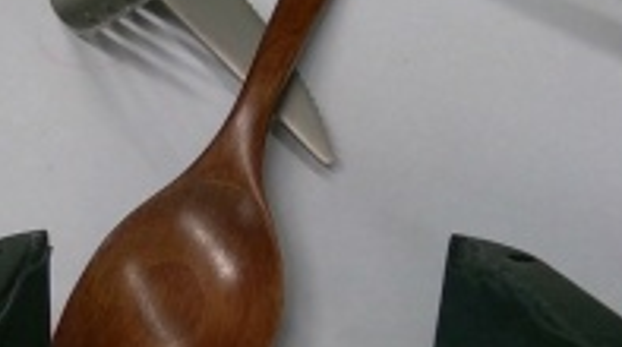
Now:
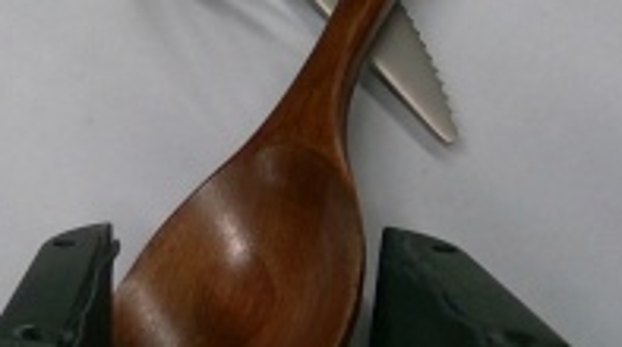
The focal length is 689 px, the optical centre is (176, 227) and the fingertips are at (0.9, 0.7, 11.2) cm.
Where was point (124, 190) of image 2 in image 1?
[78, 219]
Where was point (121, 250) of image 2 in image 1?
[53, 257]
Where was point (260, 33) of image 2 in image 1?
[183, 89]
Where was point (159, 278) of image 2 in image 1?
[100, 280]
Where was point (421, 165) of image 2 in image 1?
[311, 184]
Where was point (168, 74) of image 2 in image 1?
[112, 126]
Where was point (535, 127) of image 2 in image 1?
[397, 148]
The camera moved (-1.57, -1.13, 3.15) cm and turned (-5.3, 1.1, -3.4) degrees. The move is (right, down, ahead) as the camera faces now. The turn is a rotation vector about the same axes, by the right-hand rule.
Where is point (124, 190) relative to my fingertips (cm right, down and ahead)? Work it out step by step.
In image 1: (78, 219)
Lens distortion: small
Corrected for the turn = (78, 219) rotated by (5.3, -1.1, 3.4) degrees = (66, 149)
Disparity in x = 66 - 124 = -58 px
Pixels from centre = 66 - 176 = -110 px
Depth = (focal length * move right - pixels from centre * move ahead) / disparity = (689 * (-1.57) - (-110) * 3.15) / (-58) = (-1081.73 - (-346.5)) / (-58) = -735.23 / (-58) = 12.7 cm
Right of the camera = (x - centre x) * depth / focal length = (124 - 176) * 12.7 / 689 = -1.0 cm
Down from the camera = (y - centre y) * depth / focal length = (190 - 227) * 12.7 / 689 = -0.7 cm
Offset = (right, down, depth) - fingertips = (-1.0, -0.7, 12.7) - (0.9, 0.7, 11.2) = (-1.9, -1.4, 1.5) cm
Between the fingers? no
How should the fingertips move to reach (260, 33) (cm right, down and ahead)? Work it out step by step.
In image 1: (183, 89)
Lens distortion: small
Corrected for the turn = (183, 89) rotated by (5.3, -1.1, 3.4) degrees = (180, 22)
Disparity in x = 180 - 260 = -80 px
Pixels from centre = 180 - 176 = 4 px
Depth = (focal length * move right - pixels from centre * move ahead) / disparity = (689 * (-1.57) - 4 * 3.15) / (-80) = (-1081.73 - 12.6) / (-80) = -1094.33 / (-80) = 13.7 cm
Right of the camera = (x - centre x) * depth / focal length = (260 - 176) * 13.7 / 689 = 1.7 cm
Down from the camera = (y - centre y) * depth / focal length = (33 - 227) * 13.7 / 689 = -3.9 cm
Offset = (right, down, depth) - fingertips = (1.7, -3.9, 13.7) - (0.9, 0.7, 11.2) = (0.8, -4.6, 2.5) cm
Between the fingers? no
